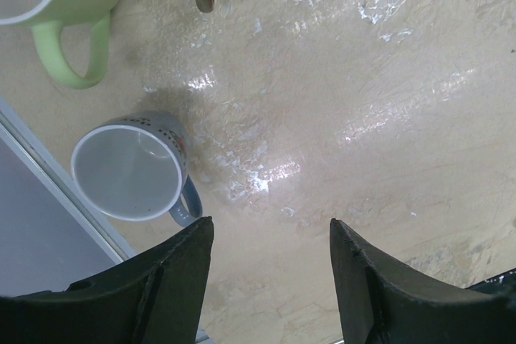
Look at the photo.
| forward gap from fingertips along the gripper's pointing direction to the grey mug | 3 inches |
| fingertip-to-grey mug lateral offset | left: 4 inches |
